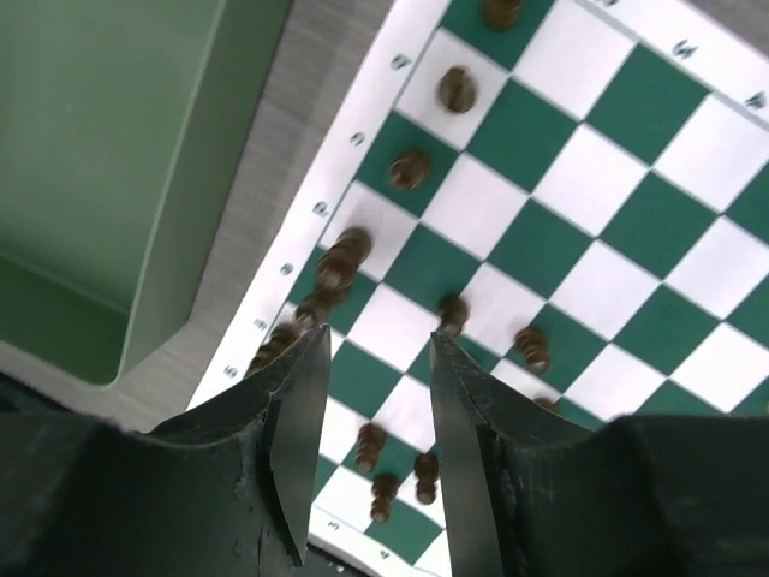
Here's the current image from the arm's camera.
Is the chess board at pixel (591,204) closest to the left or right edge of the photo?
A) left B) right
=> B
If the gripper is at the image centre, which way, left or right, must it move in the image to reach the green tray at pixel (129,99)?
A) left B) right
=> A
